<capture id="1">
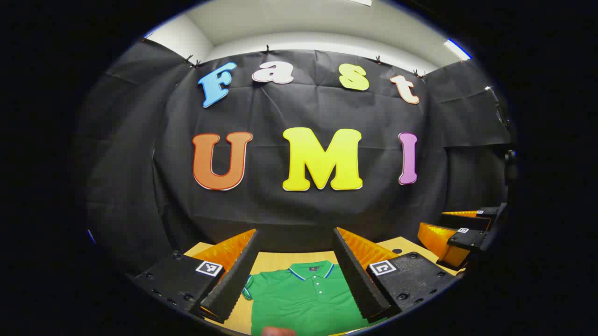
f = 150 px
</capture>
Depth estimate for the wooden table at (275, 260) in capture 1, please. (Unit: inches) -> 20.6
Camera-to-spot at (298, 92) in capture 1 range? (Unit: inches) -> 25.0
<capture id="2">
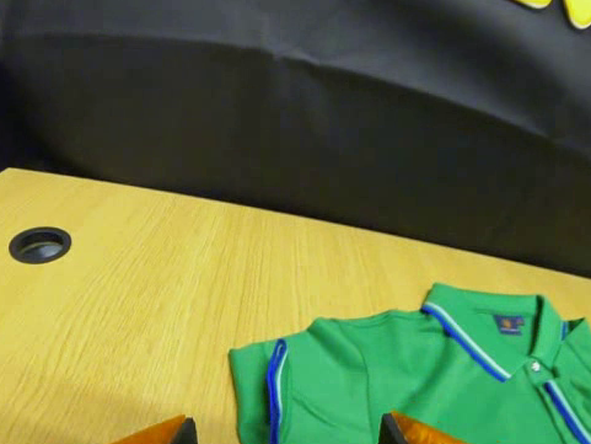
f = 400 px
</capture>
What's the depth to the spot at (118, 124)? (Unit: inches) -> 14.6
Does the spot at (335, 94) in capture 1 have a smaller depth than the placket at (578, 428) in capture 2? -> no
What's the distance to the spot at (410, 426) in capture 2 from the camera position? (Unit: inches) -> 4.8
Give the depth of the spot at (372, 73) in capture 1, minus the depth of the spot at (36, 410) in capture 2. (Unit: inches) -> 19.5
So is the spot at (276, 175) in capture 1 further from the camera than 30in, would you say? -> no
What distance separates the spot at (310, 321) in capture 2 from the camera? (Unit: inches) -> 10.7
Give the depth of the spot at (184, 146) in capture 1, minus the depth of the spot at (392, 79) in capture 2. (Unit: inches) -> 9.0
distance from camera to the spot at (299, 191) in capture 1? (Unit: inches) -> 23.7
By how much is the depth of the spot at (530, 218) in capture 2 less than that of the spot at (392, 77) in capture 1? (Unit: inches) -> 7.2
